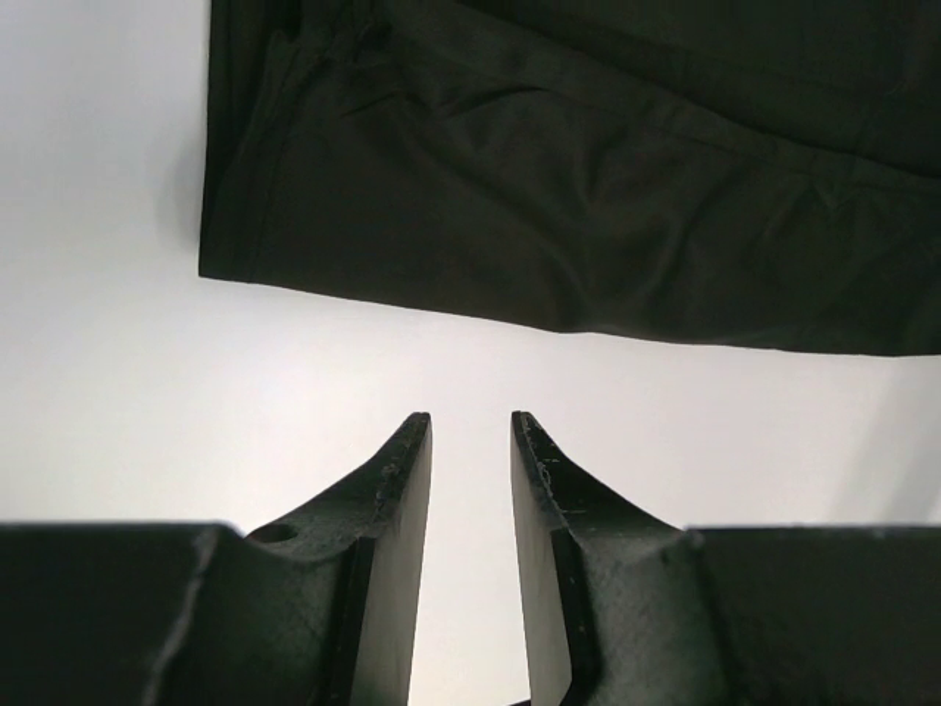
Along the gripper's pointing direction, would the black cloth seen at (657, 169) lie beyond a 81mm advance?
Yep

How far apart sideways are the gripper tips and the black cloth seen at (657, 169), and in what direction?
Right 2.9in

